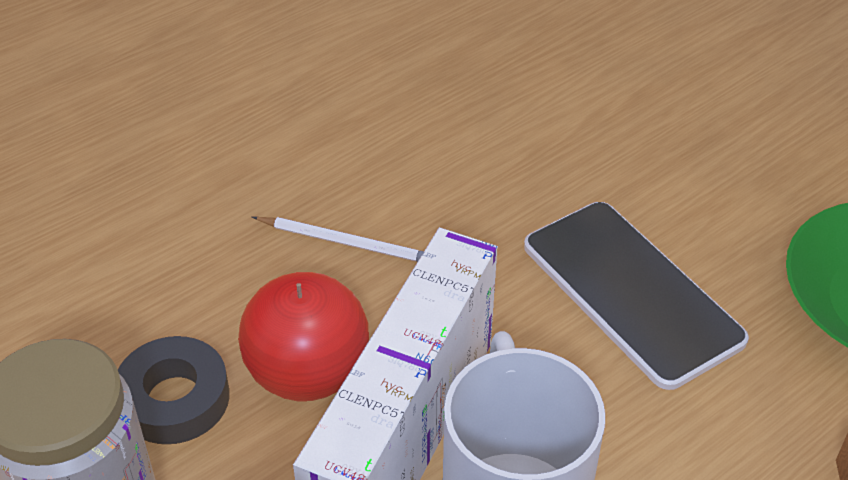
(1) Camera-to-spot at (460, 281) range?
Options: 35.0 cm | 68.2 cm
Solution: 68.2 cm
(2) Could you tell me how far apart the pencil @ (342, 238) and the phone @ (636, 295) really are?
Options: 5.7 cm | 10.7 cm | 19.9 cm
Solution: 19.9 cm
(3) Which is farther away in this picture, the pencil @ (342, 238) or the mug @ (522, 418)?
Options: the pencil | the mug
Solution: the pencil
(4) In three-dimensional space, how far apart are the mug @ (522, 418) and the spot at (184, 377)?
Options: 98.7 cm | 45.9 cm | 21.4 cm
Solution: 21.4 cm
(5) What is the distance between the camera and the phone @ (636, 295)?
Options: 210.8 cm | 78.7 cm | 128.8 cm | 48.1 cm
Solution: 78.7 cm
(6) What is the distance between the camera and the spot at (504, 317)?
Options: 78.4 cm | 20.6 cm | 40.2 cm
Solution: 78.4 cm
